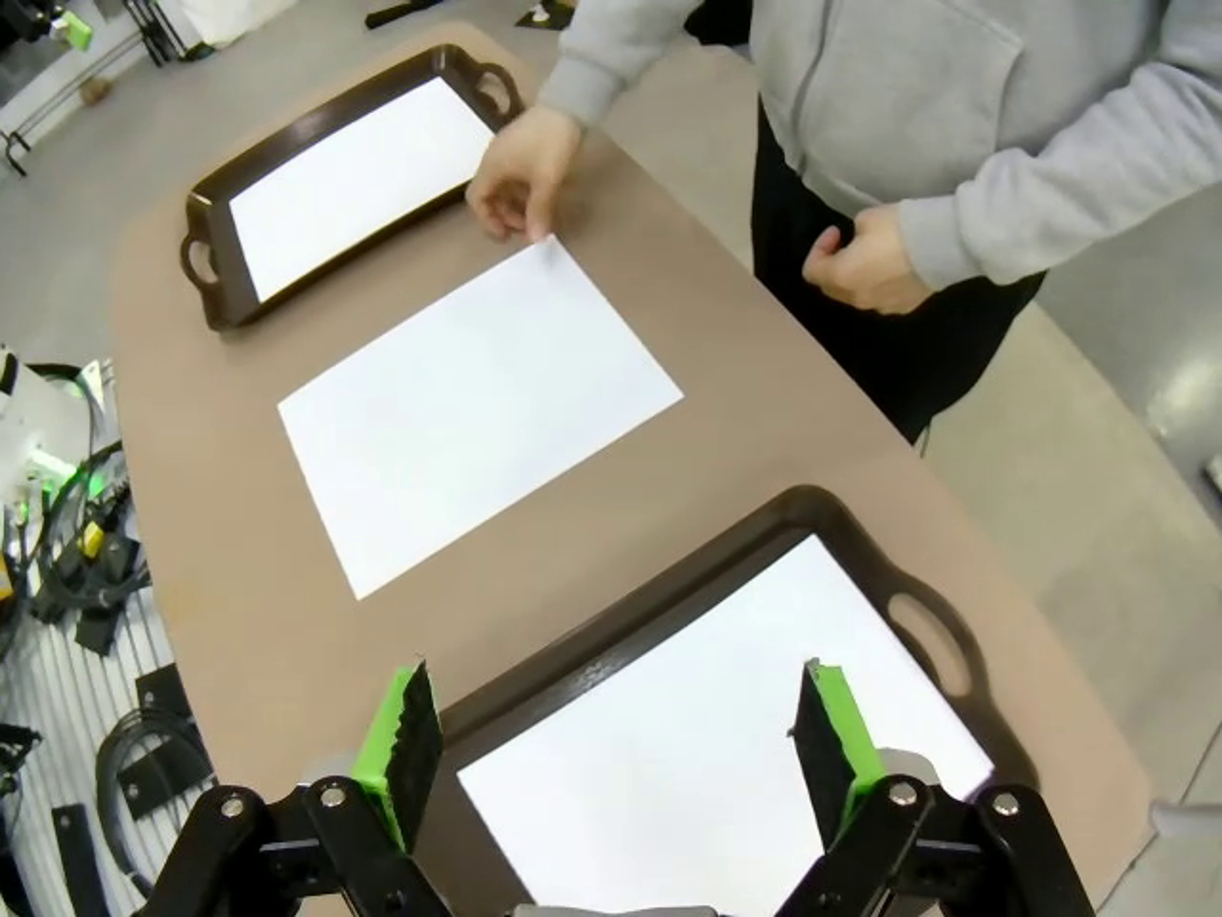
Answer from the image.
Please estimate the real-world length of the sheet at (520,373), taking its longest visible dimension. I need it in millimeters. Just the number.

295

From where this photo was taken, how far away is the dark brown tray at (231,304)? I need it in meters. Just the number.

0.624

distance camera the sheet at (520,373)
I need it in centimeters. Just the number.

55.3

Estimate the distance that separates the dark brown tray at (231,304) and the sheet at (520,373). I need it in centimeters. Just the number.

34.3

